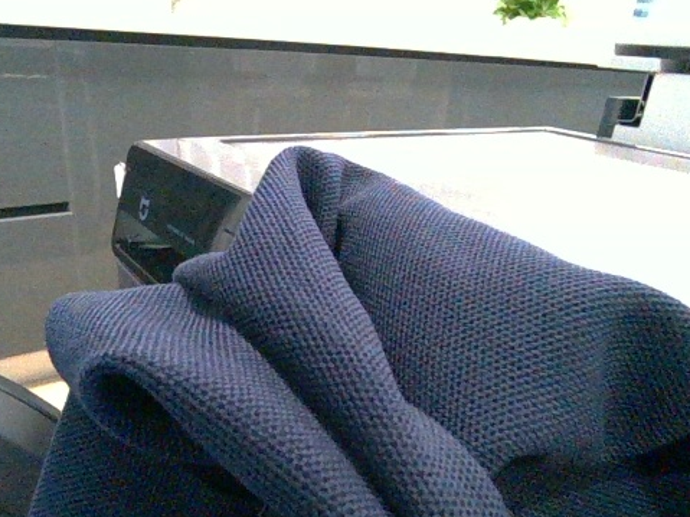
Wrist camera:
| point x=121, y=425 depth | 7.2 cm |
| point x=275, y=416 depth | 6.1 cm |
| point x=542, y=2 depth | 232.4 cm |
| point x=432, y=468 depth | 6.1 cm |
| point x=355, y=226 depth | 9.0 cm |
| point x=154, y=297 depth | 7.9 cm |
